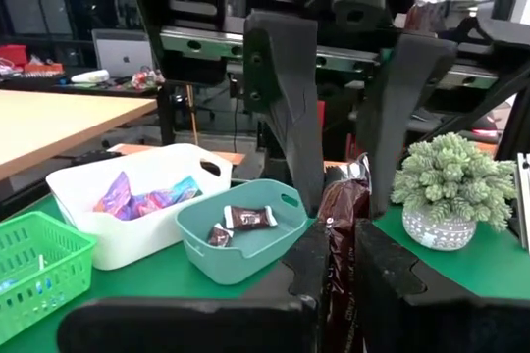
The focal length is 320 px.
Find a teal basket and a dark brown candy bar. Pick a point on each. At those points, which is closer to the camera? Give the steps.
Teal basket: at (229, 264), depth ≈ 32.2 cm
Dark brown candy bar: at (244, 219), depth ≈ 42.1 cm
Depths: 32.2 < 42.1
Closer: teal basket
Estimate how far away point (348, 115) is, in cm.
84.3
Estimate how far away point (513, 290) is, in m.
0.36
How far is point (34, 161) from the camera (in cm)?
59.5
